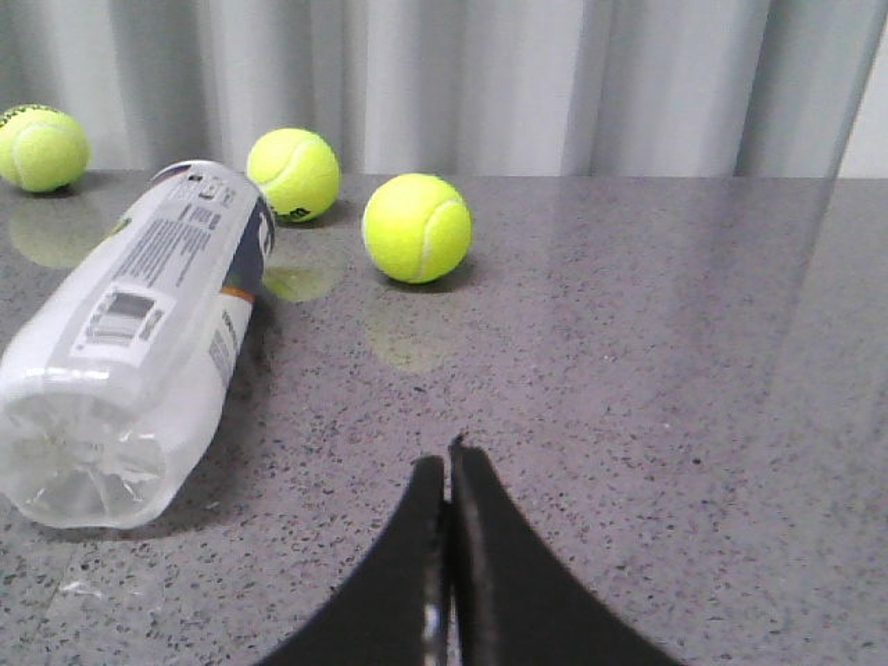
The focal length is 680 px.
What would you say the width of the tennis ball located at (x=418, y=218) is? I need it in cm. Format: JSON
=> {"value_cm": 6.6}
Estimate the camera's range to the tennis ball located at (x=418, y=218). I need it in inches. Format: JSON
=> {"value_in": 15.7}
